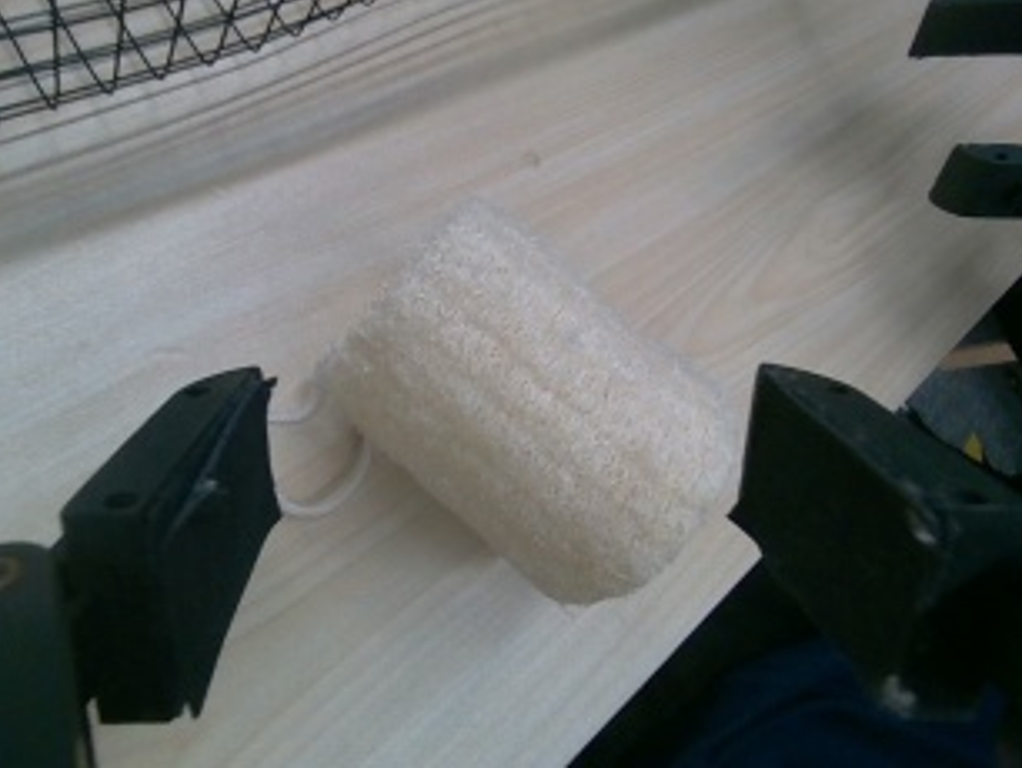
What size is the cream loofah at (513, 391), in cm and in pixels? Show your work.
Actual size: about 7.8 cm
Endpoints: (392, 287), (684, 537)
Apparent size = sqrt((684 - 392)^2 + (537 - 287)^2) = 384 px
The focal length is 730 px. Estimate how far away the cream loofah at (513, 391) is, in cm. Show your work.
Depth = focal length * actual size / apparent size = 730 * 7.8 / 384 = 14.8 cm
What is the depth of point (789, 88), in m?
0.297
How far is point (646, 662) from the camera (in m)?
0.212
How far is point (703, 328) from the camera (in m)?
0.250
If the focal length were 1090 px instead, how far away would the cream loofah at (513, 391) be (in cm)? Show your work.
Depth = focal length * actual size / apparent size = 1090 * 7.8 / 384 = 22.1 cm
